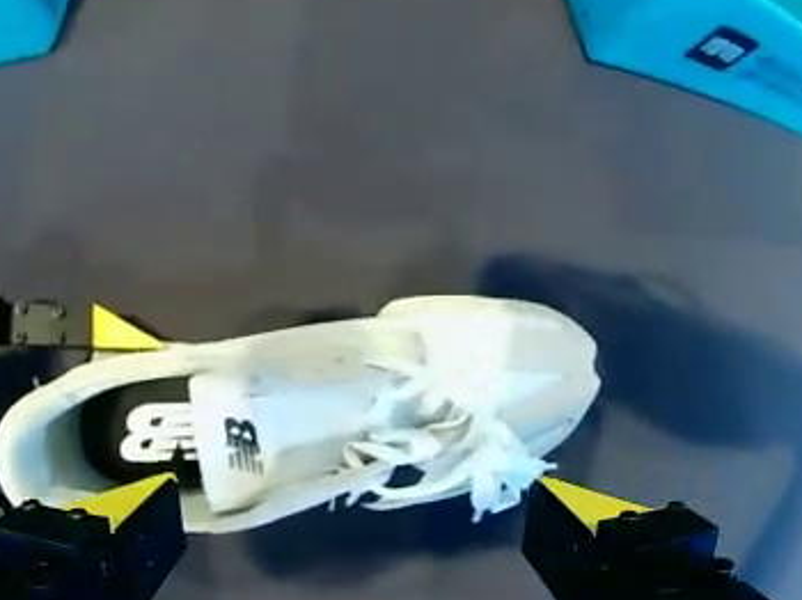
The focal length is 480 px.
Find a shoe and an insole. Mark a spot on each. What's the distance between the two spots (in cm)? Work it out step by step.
Shoe: at (457, 388), depth: about 21.1 cm
Insole: at (131, 427), depth: about 20.9 cm
Difference across the image: about 15.4 cm
Depth difference = 21.1 - 20.9 = 0.2 cm
Distance = sqrt(difference across the image^2 + depth difference^2) = sqrt(15.4^2 + 0.2^2) = 15.4 cm
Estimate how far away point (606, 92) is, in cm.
31.8
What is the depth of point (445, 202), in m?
0.288
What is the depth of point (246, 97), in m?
0.278
